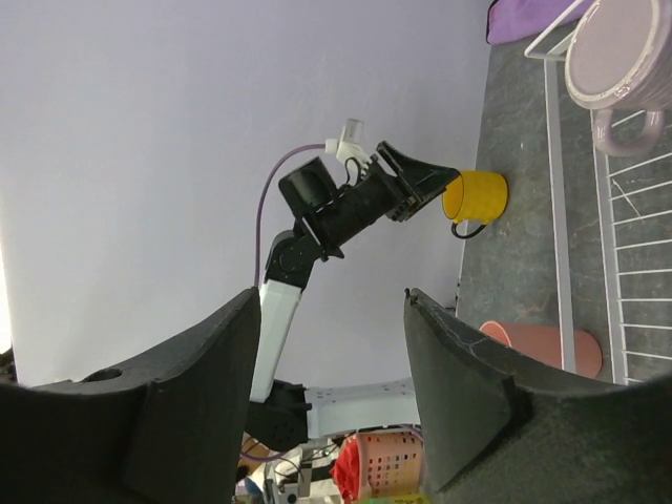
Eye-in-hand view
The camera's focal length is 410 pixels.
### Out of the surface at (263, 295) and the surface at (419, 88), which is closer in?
The surface at (263, 295) is nearer the lens.

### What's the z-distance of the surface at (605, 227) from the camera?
Its depth is about 16.9 inches.

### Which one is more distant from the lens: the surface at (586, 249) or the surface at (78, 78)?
The surface at (78, 78) is further.

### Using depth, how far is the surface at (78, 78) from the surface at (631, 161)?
Close to 34.6 inches.

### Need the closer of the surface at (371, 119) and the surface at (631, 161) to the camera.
The surface at (631, 161) sits closer.

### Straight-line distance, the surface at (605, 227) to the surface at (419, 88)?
Best guess: 20.7 inches.

